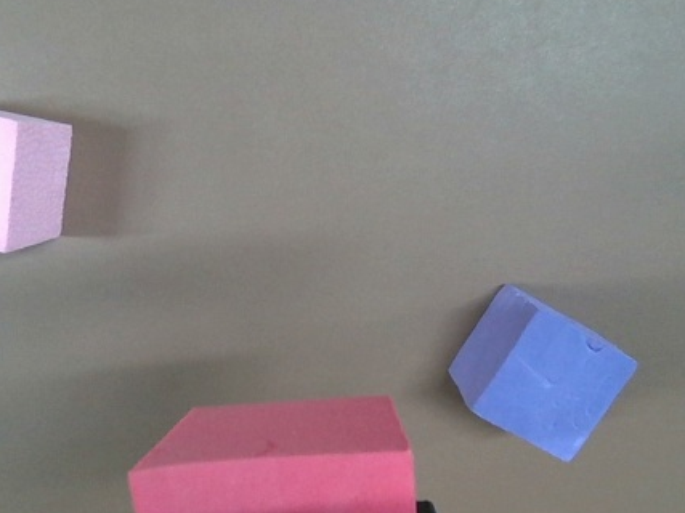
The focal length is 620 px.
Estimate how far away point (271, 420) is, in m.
0.162
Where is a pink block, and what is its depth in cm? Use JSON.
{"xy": [273, 505], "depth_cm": 12.9}
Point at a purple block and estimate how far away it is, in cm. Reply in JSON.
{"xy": [533, 372], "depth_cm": 29.8}
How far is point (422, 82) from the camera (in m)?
0.317
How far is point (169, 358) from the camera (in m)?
0.355
